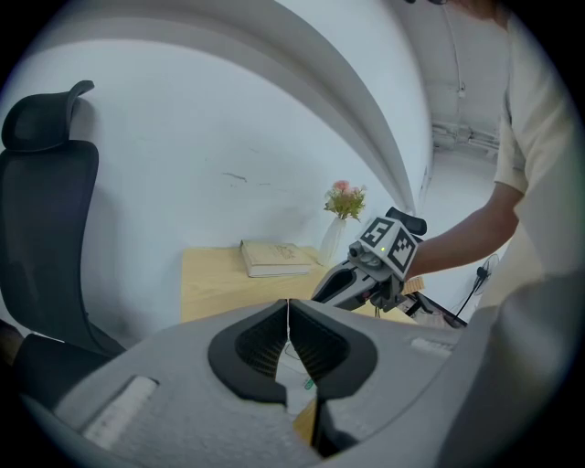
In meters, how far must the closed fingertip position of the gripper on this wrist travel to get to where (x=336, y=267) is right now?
0.172

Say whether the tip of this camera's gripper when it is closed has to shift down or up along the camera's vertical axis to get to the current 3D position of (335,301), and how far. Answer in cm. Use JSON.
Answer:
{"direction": "down", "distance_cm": 5.2}

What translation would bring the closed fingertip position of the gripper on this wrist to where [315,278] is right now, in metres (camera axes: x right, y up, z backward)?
(0.076, -0.111, -0.364)

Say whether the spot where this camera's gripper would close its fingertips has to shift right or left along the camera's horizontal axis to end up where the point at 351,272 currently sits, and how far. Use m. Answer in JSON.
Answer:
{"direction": "right", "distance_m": 0.096}

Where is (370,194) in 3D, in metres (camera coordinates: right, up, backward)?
(0.606, 0.295, -0.963)

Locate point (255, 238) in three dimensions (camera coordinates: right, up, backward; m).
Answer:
(-0.143, -0.023, -0.526)

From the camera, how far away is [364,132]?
658 mm

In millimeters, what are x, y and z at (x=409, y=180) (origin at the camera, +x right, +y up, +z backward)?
(1111, 494, -1036)

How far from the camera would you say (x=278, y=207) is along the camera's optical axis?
537 mm

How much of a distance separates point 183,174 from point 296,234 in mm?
502

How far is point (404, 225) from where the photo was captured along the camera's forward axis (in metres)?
0.976

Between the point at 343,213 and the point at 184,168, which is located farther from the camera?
the point at 343,213

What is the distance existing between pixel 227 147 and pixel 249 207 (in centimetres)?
20.7

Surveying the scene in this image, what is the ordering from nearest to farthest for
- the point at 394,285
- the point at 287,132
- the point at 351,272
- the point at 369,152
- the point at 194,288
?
the point at 394,285 < the point at 351,272 < the point at 194,288 < the point at 287,132 < the point at 369,152

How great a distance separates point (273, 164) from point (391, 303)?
507mm

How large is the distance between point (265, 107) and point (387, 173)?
3.806ft

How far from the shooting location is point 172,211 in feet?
1.064

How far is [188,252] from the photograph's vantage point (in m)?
0.370

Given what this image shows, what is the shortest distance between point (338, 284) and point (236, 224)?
0.378m

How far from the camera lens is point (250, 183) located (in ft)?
1.430

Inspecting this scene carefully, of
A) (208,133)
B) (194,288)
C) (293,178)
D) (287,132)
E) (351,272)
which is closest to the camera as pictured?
(351,272)

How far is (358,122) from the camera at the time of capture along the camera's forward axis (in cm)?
59.3

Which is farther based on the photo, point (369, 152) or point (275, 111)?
point (369, 152)

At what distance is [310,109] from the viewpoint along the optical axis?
0.434 metres

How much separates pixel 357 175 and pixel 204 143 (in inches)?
31.67

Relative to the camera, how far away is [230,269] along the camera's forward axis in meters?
0.377

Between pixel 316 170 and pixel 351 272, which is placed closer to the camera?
pixel 351 272
